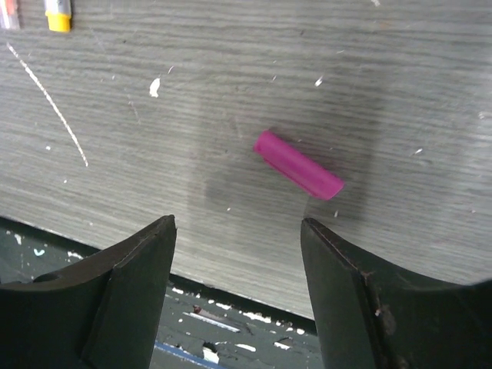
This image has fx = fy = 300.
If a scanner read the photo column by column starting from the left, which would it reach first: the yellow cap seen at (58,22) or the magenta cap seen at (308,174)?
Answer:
the yellow cap
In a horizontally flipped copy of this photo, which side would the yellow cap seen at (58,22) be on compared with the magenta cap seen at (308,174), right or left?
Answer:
right
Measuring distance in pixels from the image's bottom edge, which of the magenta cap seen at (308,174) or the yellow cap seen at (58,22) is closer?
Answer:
the magenta cap
